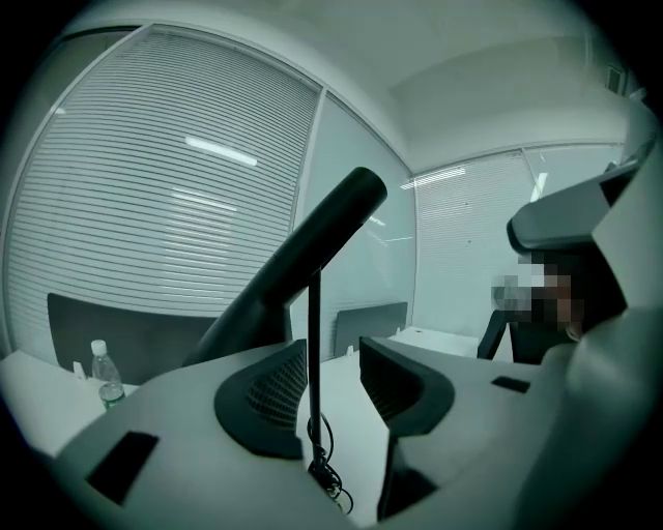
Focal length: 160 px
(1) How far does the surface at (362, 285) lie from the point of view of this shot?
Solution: About 869 mm.
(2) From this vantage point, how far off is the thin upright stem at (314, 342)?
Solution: About 130 mm.
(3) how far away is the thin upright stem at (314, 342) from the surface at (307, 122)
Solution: About 973 mm.
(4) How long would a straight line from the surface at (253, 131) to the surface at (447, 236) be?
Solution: About 1544 mm.
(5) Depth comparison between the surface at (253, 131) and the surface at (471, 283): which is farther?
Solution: The surface at (471, 283).
